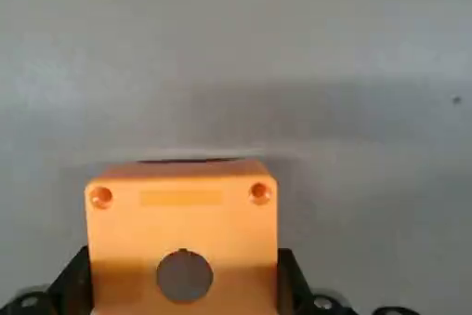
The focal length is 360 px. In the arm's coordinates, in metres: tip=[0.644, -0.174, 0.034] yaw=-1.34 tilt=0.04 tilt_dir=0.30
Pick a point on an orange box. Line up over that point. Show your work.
Orange box: at (184, 229)
Going straight down, the gripper lands at: (188, 258)
Gap right in the picture ≈ 0.001 m
Gap up in the picture ≈ 0.020 m
Picture right, in the arm's axes = (cos(yaw), sin(yaw)) = (cos(-1.34), sin(-1.34)) = (0.229, -0.973)
Picture up, in the arm's axes = (-sin(yaw), cos(yaw)) = (0.973, 0.229)
Move = gap right * picture right + gap up * picture up = 0.001 * (0.229, -0.973) + 0.020 * (0.973, 0.229) = (0.020, 0.004) m
Goal = tip + move = (0.644, -0.174) + (0.020, 0.004) = (0.664, -0.170) m
Distance to move = sqrt(0.020^2 + 0.004^2) = 0.02040 m
Already lined up (within 0.02 m)? 0.02040 >= 0.02, so no
